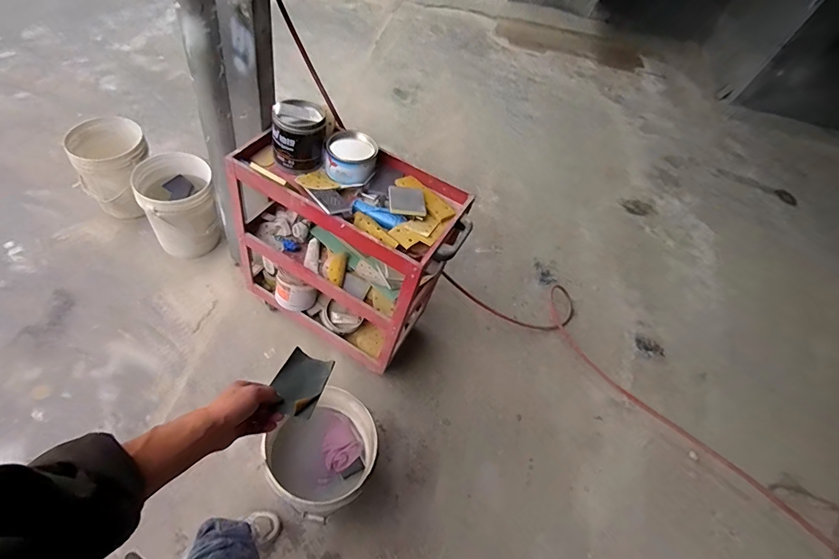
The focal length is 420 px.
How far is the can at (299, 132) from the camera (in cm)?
124.4
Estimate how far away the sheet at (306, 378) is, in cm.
64.9
